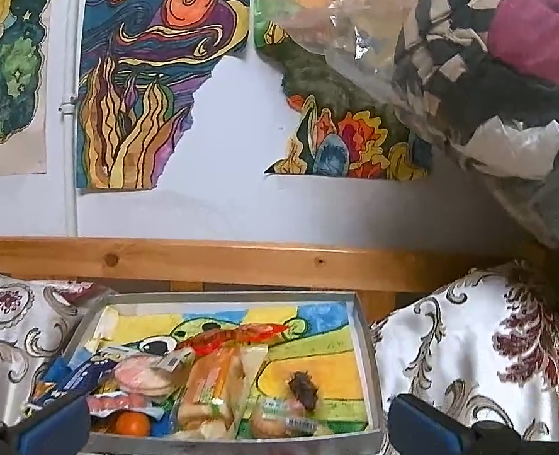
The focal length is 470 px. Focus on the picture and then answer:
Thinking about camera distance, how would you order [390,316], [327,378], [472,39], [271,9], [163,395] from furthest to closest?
1. [271,9]
2. [390,316]
3. [327,378]
4. [163,395]
5. [472,39]

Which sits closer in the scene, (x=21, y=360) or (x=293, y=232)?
(x=21, y=360)

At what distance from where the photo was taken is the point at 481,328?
17.48 inches

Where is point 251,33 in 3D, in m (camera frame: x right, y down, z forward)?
(-0.035, -0.278, 0.628)

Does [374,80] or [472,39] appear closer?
[472,39]

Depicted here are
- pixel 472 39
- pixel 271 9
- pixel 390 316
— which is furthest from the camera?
pixel 271 9

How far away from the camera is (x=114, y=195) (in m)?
0.673

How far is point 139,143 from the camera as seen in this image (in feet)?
2.159

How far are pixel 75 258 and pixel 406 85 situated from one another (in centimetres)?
48.8

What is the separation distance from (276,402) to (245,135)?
378 mm

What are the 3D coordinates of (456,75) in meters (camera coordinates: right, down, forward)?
(0.153, -0.133, 0.367)

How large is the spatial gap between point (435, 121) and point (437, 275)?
0.848 ft

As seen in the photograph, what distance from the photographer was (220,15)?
24.55 inches

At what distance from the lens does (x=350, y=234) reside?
674 mm

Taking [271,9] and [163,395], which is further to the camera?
[271,9]

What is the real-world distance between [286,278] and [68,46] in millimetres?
481

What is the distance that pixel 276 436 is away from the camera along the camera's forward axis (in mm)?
391

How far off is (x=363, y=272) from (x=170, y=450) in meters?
0.340

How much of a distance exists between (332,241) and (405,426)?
562mm

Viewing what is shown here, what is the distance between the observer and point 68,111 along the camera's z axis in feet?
2.129

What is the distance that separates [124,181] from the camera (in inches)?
26.33

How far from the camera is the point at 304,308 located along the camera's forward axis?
609 millimetres

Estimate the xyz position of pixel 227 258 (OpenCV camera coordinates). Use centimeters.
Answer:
(-6.8, 4.1, 61.3)
